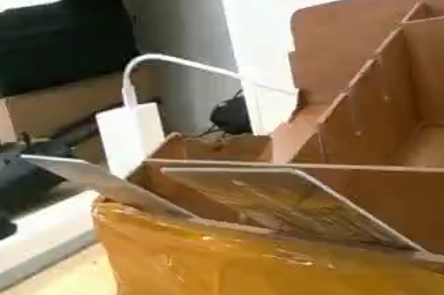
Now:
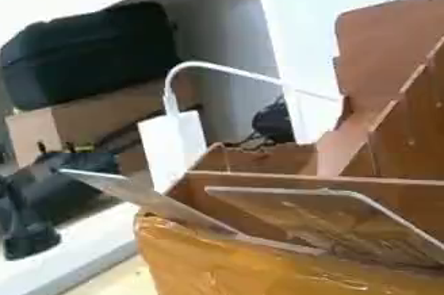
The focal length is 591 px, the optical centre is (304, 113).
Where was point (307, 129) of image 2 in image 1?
[264, 121]
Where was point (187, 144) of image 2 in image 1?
[145, 135]
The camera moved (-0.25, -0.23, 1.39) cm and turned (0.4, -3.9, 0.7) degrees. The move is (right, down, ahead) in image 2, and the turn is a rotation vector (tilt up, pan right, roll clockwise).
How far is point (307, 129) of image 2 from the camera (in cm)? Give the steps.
Same point in image 1: (264, 121)
Lens distortion: small
Without the rotation = (264, 121) rotated by (-0.4, 3.9, -0.7) degrees = (304, 125)
Shift in y = 125 - 129 = -4 px, too small to triangulate
Estimated depth ≈ 56.0 cm
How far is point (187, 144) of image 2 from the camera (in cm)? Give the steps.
Same point in image 1: (145, 135)
Lens distortion: small
Without the rotation = (145, 135) rotated by (-0.4, 3.9, -0.7) degrees = (188, 140)
Shift in y = 140 - 144 = -4 px, too small to triangulate
Estimated depth ≈ 44.2 cm
